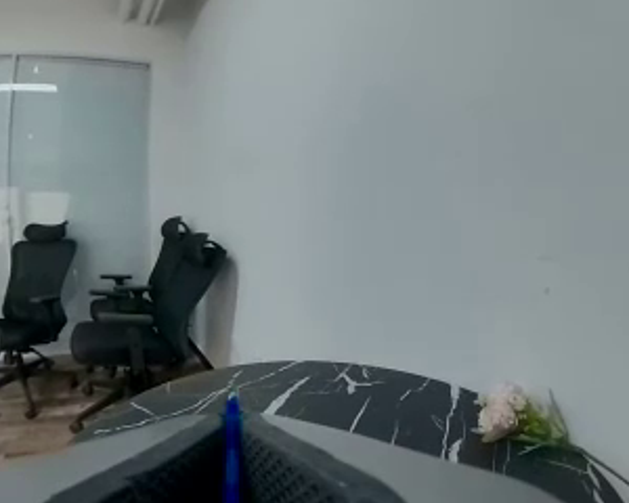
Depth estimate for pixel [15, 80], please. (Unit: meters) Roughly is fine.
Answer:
About 1.6 metres
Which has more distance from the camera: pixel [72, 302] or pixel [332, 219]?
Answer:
Pixel [72, 302]
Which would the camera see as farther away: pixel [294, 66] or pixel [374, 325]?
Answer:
Pixel [294, 66]
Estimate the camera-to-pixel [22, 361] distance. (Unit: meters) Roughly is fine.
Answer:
About 1.4 metres
